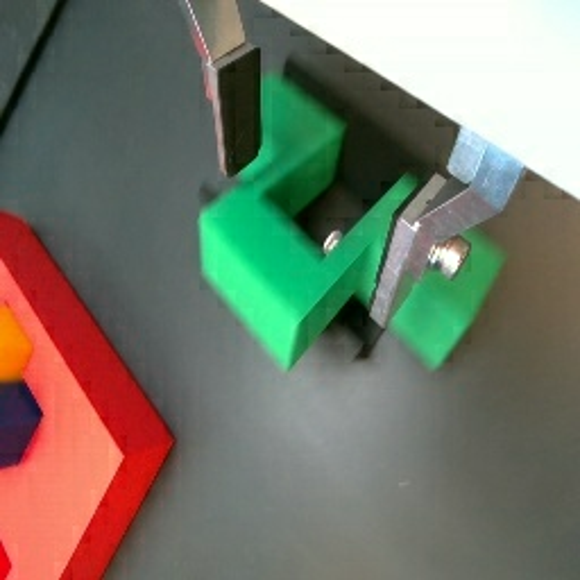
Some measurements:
Q: Give the range difference of point <297, 218> relative to point <481, 306>.
A: 0.035 metres
Q: Report the depth difference of point <89, 297> with respect to point <268, 139>.
A: 0.105 metres
Q: How far away does point <132, 155> sit from the point where this was shot?
A: 0.304 metres
Q: Between point <506, 248> and point <354, 69>, which is further from where the shot was taken?
A: point <354, 69>
